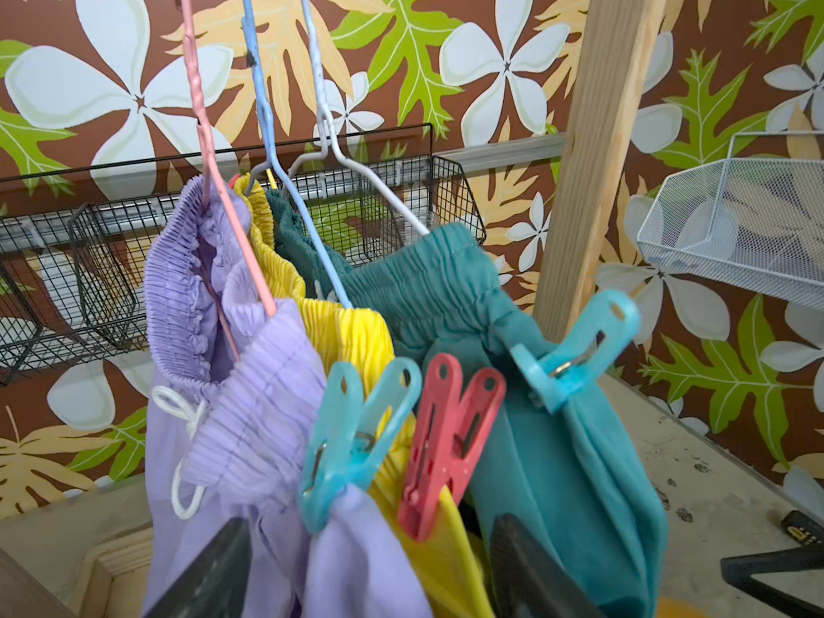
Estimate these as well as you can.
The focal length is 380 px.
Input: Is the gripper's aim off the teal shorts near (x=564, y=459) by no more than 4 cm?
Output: no
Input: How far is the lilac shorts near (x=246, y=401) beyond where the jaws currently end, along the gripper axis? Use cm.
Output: 3.2 cm.
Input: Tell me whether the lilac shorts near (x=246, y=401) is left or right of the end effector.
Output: Left!
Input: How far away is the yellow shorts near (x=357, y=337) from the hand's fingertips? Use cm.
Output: Around 6.7 cm, I'd say.
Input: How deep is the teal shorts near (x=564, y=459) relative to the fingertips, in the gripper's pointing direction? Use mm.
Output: 29 mm from the fingertips.
